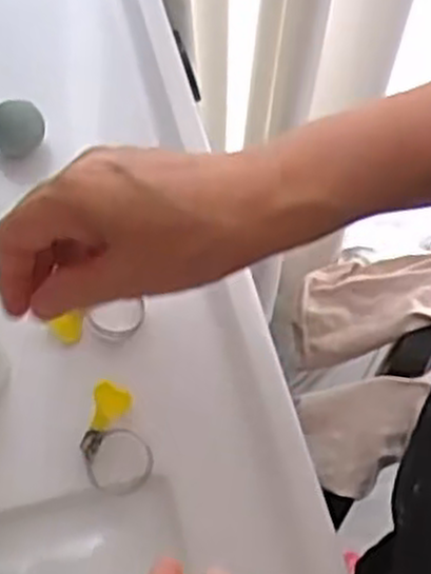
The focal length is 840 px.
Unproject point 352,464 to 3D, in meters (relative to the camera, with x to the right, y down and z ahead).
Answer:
(0.110, 0.144, 0.691)

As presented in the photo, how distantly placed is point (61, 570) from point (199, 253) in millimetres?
182

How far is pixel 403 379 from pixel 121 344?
1.026 feet

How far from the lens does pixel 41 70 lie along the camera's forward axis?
2.766 feet

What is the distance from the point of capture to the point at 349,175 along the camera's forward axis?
0.332 m

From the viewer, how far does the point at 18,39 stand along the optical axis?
31.79 inches

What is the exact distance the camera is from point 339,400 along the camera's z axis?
2.342 feet

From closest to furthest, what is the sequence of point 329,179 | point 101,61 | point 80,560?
point 329,179
point 80,560
point 101,61

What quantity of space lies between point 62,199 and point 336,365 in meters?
0.463

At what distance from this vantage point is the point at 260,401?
17.38 inches

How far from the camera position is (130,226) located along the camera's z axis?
13.46 inches

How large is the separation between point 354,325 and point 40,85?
40.1 cm

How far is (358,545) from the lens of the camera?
85.6 centimetres

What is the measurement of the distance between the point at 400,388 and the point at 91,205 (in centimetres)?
41.9

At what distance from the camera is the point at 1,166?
508 mm

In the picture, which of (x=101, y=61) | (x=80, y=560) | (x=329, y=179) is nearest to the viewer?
(x=329, y=179)

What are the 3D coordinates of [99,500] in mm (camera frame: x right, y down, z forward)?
(-58, 107, 419)

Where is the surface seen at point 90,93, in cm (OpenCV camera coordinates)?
(-13.4, -20.6, 88.4)

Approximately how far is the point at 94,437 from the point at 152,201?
0.147m

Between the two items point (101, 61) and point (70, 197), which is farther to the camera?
point (101, 61)

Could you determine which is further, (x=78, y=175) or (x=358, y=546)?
(x=358, y=546)

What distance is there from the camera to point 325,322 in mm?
779
